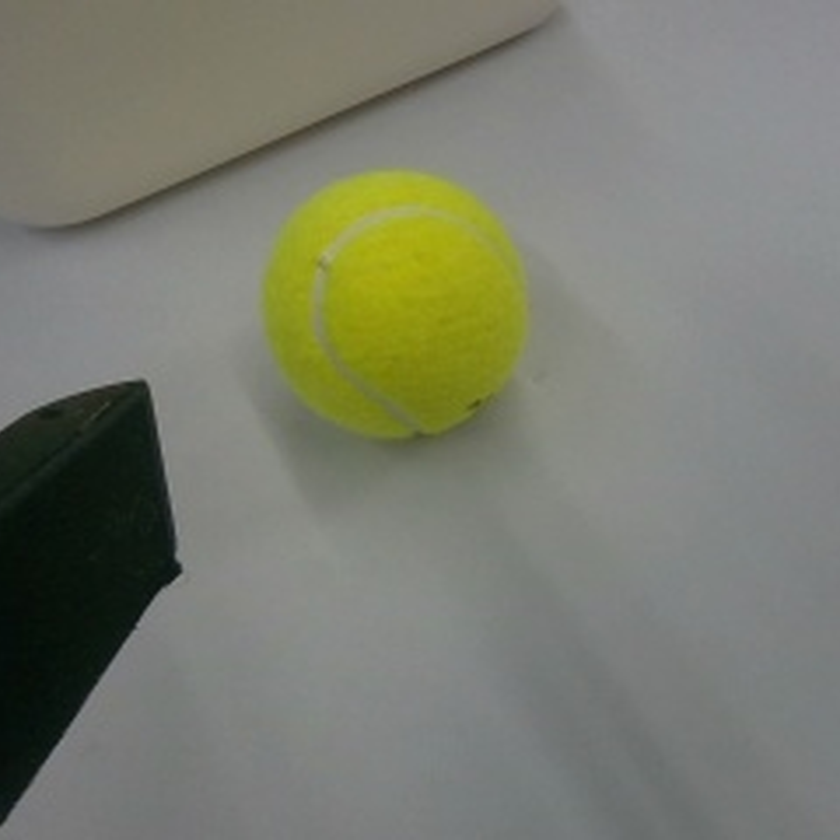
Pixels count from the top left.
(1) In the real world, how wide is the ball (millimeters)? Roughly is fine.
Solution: I'd say 62 millimetres.
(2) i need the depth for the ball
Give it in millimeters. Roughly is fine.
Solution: The ball sits about 165 millimetres away.
